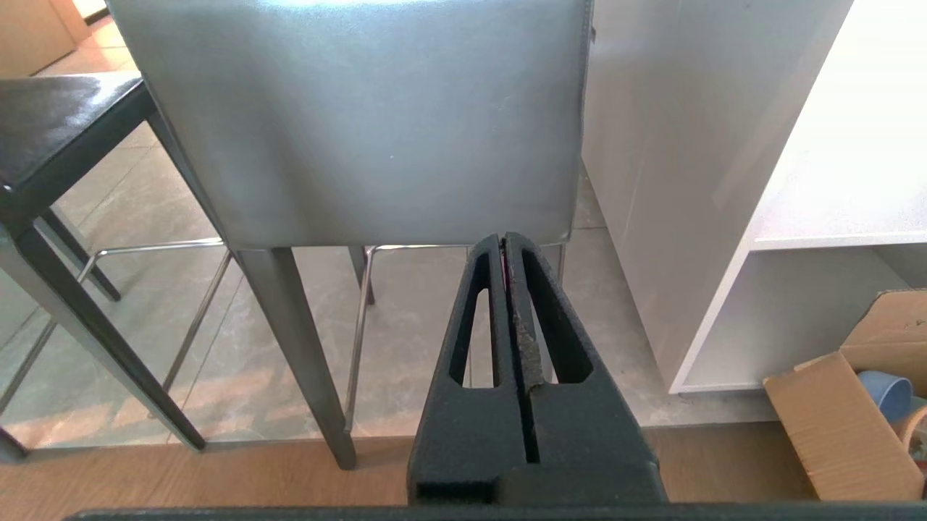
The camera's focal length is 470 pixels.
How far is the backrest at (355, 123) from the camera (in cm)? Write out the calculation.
Real span: about 35.3 cm
Edges: (169, 123), (581, 123)
Span in pixels = 581 - 169 = 412 px
Depth = focal length * real span / span in pixels = 470 * 35.3 / 412 = 40.3 cm
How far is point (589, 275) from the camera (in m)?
1.145
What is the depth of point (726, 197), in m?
0.587
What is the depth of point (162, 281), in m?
1.206
